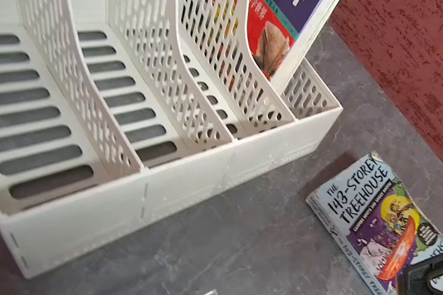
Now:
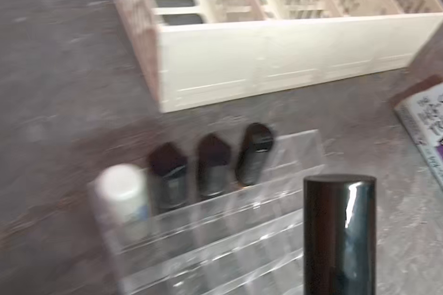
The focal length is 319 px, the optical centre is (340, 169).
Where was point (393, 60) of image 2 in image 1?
[299, 151]
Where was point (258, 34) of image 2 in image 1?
[133, 185]
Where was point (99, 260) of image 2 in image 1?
out of view
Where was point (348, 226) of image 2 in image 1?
moved
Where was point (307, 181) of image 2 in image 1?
moved
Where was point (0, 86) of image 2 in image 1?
out of view
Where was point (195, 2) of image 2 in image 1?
[69, 131]
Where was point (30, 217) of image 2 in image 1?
out of view
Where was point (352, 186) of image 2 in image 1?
moved
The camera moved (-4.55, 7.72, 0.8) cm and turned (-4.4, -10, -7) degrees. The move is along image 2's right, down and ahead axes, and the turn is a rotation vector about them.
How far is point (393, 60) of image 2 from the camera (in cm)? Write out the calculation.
In image 1: (299, 151)
Lens distortion: small, but non-square pixels can throw off triangulation
Depth ≈ 42.1 cm
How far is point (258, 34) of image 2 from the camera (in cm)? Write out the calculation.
In image 1: (133, 185)
Lens distortion: small, but non-square pixels can throw off triangulation
Depth ≈ 25.5 cm
